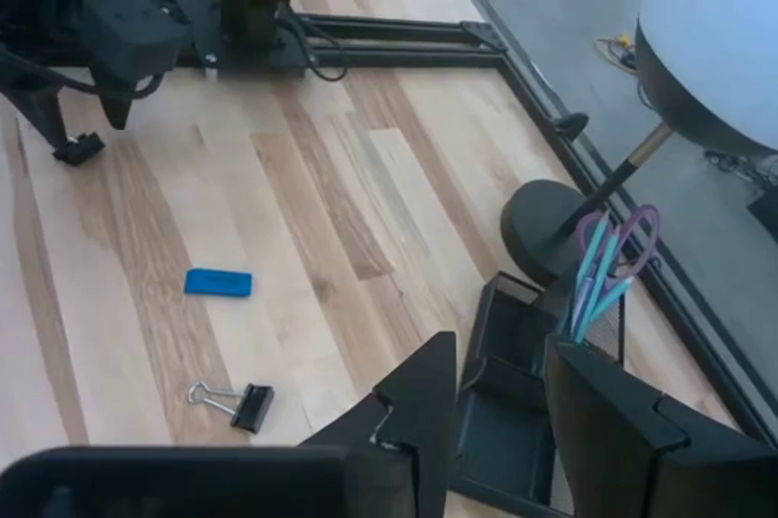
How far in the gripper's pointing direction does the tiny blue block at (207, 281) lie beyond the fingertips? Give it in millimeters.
266 millimeters

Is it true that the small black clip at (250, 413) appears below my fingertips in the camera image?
yes

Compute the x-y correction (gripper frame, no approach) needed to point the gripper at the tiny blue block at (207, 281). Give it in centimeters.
21.5 centimeters to the left; 8.9 centimeters down

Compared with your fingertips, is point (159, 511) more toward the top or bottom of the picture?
bottom

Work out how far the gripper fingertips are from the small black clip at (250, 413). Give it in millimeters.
306 millimeters

